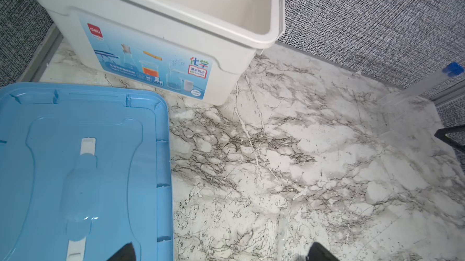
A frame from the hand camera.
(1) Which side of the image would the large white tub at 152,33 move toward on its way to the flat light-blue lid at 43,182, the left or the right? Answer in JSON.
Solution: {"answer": "left"}
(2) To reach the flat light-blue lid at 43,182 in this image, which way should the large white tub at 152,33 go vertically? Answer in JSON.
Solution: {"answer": "down"}
